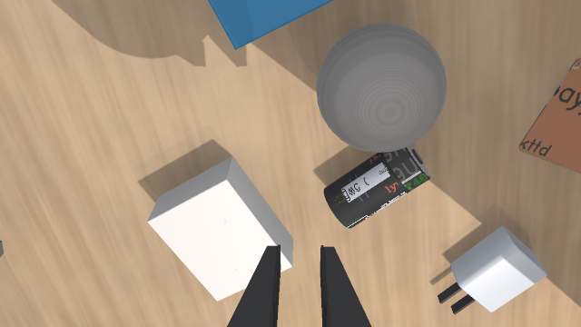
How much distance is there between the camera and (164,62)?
0.244 m

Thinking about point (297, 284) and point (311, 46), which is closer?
point (311, 46)

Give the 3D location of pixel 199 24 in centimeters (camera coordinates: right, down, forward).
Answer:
(-4.4, -6.6, 23.5)

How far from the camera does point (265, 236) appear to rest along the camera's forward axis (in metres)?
0.261

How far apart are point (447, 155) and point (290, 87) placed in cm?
9.3

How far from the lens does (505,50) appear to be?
23.9 cm

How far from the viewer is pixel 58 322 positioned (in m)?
0.329

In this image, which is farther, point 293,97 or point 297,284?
point 297,284

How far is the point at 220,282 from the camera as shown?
277 millimetres

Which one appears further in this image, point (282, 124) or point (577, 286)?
point (577, 286)

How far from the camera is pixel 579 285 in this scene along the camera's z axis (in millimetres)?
306

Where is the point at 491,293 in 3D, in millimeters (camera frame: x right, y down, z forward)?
(115, 75, 282)

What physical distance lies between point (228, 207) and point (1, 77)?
0.132 meters

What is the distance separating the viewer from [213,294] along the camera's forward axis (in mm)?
281

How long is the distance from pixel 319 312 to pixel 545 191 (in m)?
0.155

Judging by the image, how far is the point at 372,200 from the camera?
0.249m

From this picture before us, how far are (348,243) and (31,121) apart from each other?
0.189m

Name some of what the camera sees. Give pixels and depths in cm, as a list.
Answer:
- block (220, 228): 25.9 cm
- ball (381, 87): 19.1 cm
- charger (494, 272): 27.5 cm
- battery (375, 184): 24.7 cm
